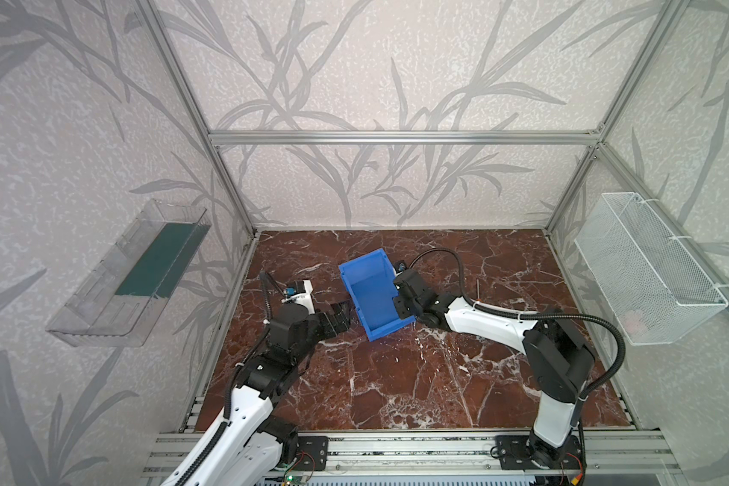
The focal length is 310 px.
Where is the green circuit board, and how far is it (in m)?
(297, 479), 0.715 m
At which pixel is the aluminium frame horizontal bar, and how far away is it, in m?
(570, 137), 0.956 m
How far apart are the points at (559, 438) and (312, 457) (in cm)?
54.2
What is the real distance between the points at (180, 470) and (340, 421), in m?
0.43
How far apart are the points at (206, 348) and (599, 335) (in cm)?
124.2
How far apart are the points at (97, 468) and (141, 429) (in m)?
0.11
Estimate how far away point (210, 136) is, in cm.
94.6
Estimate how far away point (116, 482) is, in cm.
66.6
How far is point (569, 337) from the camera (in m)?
0.50
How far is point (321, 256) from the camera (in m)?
1.15
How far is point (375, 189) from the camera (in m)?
1.14
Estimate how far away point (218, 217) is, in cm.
106.2
